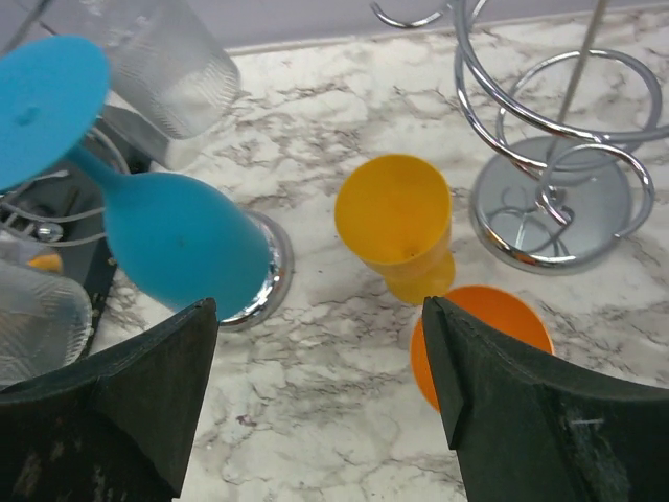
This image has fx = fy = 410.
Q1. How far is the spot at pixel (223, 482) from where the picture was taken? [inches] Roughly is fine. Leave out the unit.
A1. 17

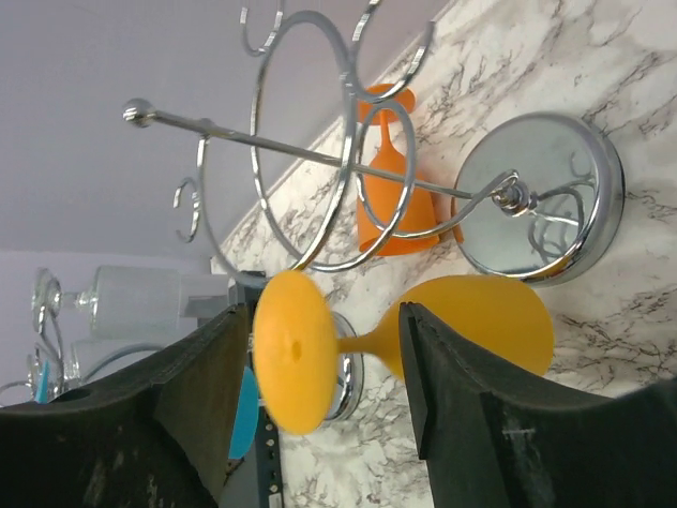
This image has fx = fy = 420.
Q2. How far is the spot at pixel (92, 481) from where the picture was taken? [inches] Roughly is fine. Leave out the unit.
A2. 2

